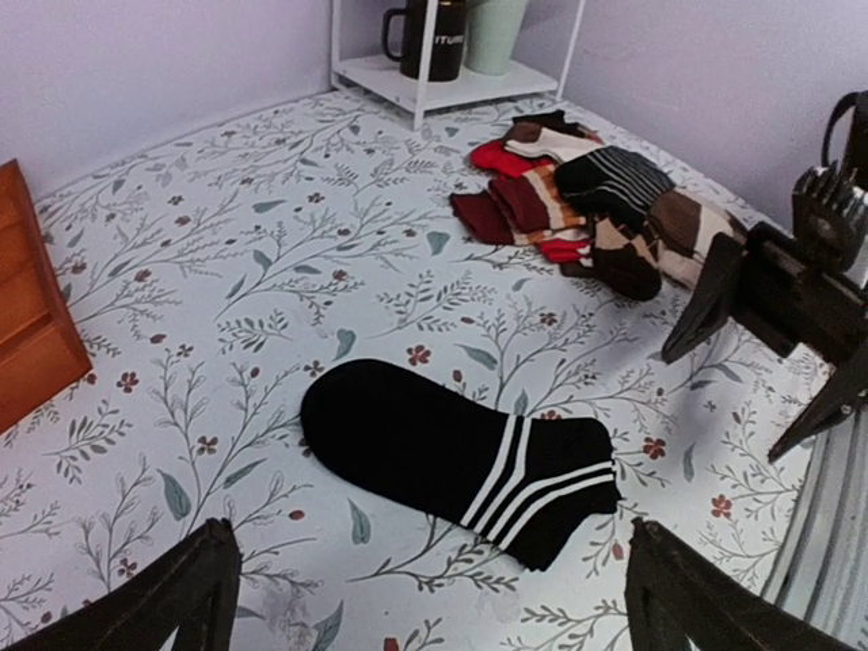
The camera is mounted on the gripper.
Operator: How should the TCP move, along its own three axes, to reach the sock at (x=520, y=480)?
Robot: right: 1.9 in, then down: 3.8 in, then forward: 4.7 in
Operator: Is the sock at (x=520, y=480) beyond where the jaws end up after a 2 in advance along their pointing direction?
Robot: yes
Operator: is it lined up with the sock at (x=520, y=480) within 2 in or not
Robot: no
